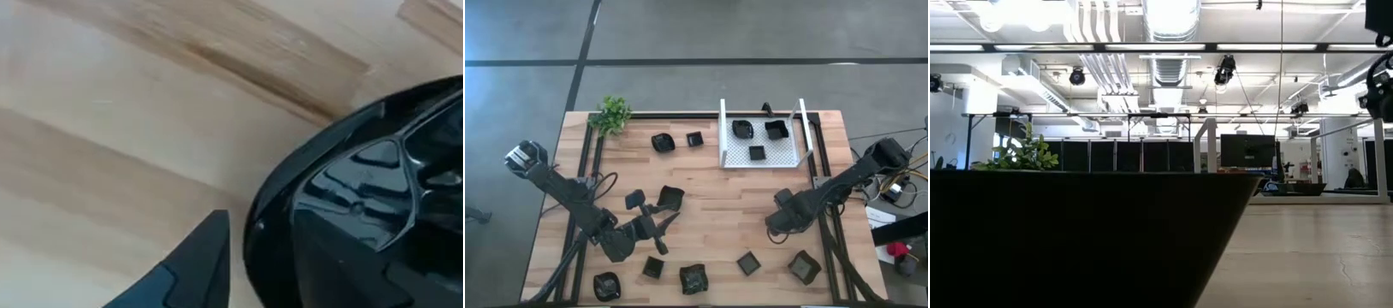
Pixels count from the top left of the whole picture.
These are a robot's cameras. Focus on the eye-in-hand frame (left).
What movement along the gripper's own three axes takes its tips to the glossy plate at column 399, row 210, in cm? Roughly is fine.
Answer: right by 4; up by 0; forward by 1
